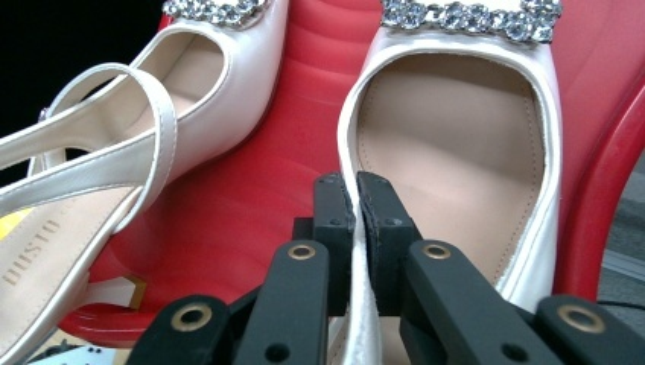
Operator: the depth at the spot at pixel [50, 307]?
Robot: Around 12.9 centimeters.
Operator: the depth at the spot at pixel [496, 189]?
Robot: Around 13.0 centimeters.
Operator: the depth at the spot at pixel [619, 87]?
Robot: Around 12.7 centimeters.
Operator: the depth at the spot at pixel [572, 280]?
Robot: Around 10.1 centimeters.
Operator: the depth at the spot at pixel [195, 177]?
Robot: Around 19.3 centimeters.
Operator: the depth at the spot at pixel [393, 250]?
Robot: Around 7.9 centimeters.
